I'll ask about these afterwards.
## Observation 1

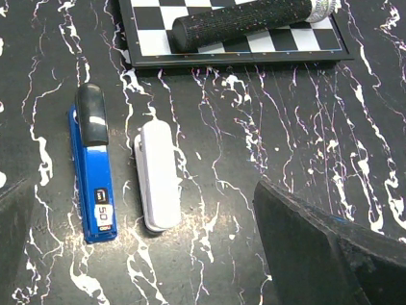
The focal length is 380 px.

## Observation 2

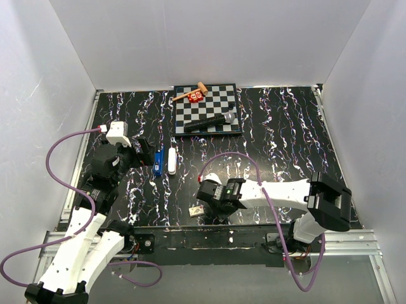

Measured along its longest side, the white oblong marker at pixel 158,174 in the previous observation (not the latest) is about 4.2 inches.
